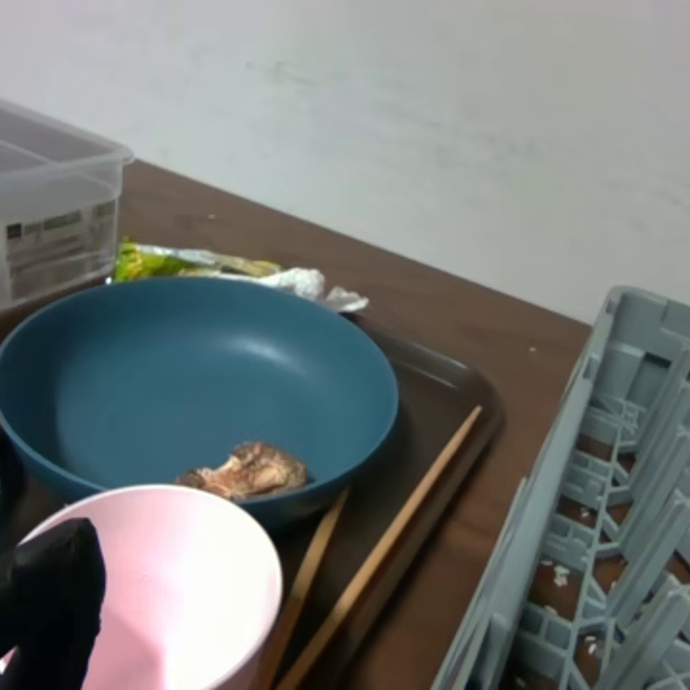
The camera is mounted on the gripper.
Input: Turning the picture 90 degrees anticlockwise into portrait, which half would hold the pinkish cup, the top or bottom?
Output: bottom
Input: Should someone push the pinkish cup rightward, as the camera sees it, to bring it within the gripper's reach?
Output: yes
